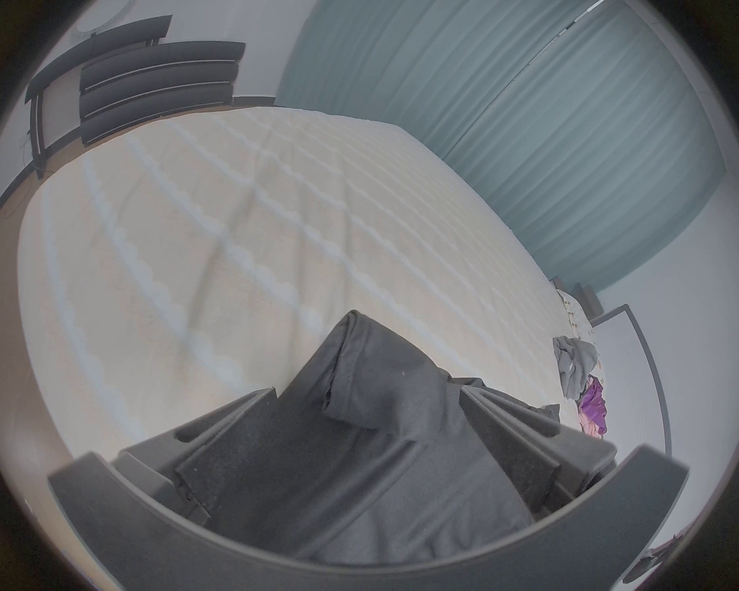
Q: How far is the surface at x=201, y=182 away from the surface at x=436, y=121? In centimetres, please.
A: Measured in 3D, the distance from the surface at x=201, y=182 to the surface at x=436, y=121 is 149.4 centimetres.
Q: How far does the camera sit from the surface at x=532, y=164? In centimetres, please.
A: The surface at x=532, y=164 lies at roughly 91.6 centimetres from the camera.
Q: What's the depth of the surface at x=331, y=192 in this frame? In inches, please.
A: The camera is separated from the surface at x=331, y=192 by 10.5 inches.
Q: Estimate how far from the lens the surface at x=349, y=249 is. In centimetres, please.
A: The distance between the lens and the surface at x=349, y=249 is 22.8 centimetres.
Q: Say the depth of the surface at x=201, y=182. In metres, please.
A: From the lens, the surface at x=201, y=182 is about 0.168 metres away.
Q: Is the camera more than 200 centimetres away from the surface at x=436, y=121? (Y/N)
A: N
